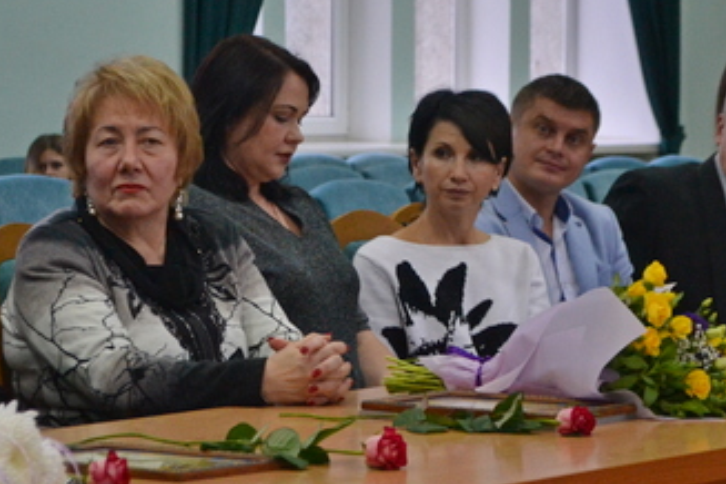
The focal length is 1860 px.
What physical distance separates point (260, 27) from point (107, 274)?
5.43 meters

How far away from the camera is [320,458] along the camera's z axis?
2.05m

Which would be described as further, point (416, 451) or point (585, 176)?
point (585, 176)

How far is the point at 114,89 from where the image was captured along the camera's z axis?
2.81m

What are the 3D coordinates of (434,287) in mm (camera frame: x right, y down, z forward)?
(131, 84, 3442)

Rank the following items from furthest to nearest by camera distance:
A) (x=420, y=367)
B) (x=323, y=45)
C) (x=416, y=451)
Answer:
(x=323, y=45) > (x=420, y=367) > (x=416, y=451)

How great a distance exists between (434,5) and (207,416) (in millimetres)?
6954

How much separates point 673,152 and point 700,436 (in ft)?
24.6

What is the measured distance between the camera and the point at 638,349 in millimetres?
2431

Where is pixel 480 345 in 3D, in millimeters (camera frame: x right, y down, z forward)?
(215, 188, 3413)

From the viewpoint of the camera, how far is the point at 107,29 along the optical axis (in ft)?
24.5

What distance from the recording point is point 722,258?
12.9ft

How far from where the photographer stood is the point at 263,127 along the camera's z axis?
3312mm

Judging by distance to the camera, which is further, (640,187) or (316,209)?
(640,187)

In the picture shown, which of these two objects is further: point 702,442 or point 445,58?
point 445,58

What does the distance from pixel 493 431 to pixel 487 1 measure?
7.17 m

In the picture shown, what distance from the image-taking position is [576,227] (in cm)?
392

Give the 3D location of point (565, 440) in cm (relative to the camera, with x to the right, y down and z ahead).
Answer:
(24, 24, 225)

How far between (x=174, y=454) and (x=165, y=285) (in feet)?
2.52

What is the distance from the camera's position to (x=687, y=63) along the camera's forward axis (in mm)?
9902

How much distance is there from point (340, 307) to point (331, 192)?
229 cm

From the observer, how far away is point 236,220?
325cm

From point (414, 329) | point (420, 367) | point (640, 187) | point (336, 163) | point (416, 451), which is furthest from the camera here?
point (336, 163)
